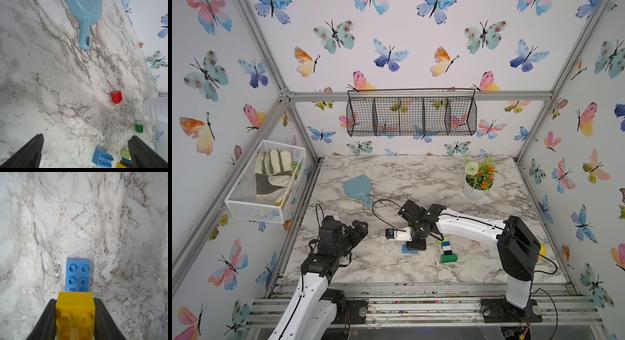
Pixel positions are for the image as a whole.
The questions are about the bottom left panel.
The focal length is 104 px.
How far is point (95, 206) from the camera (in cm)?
14.6
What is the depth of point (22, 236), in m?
0.149
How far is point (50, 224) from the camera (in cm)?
14.8
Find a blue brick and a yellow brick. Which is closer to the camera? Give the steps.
Blue brick: pixel (77, 274), depth ≈ 13.7 cm
Yellow brick: pixel (75, 308), depth ≈ 7.4 cm
Depths: 7.4 < 13.7
Closer: yellow brick
